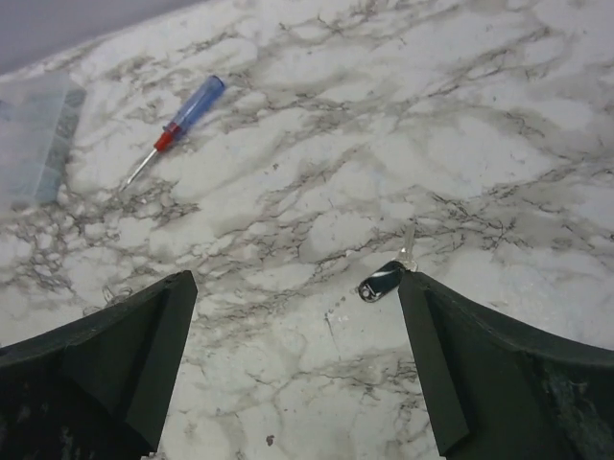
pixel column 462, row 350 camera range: 9.0 cm
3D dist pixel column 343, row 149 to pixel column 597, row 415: 36.5 cm
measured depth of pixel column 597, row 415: 5.1 cm
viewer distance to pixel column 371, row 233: 36.2 cm
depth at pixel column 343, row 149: 39.9 cm
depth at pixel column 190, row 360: 39.1 cm
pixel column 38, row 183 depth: 51.5 cm
